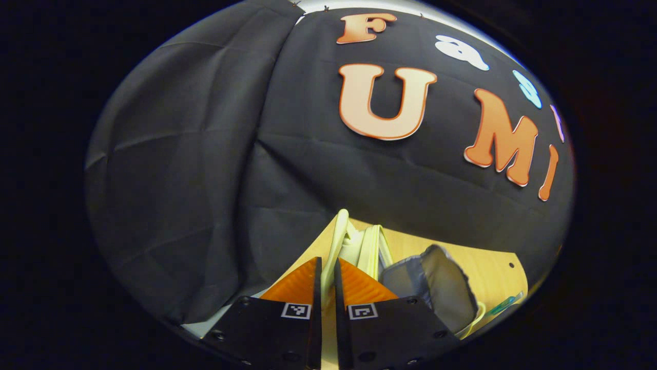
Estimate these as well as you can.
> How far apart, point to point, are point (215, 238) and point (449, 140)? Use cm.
About 105.7 centimeters
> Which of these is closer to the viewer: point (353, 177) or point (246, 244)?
Point (353, 177)
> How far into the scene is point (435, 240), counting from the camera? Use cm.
About 59.8 centimeters
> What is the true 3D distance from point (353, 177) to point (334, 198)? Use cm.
About 14.4 centimeters
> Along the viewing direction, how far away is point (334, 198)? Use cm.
About 69.1 centimeters
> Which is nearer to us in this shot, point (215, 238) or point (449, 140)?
Point (449, 140)
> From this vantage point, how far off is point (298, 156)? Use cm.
About 65.3 centimeters
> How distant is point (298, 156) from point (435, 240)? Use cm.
About 73.9 centimeters
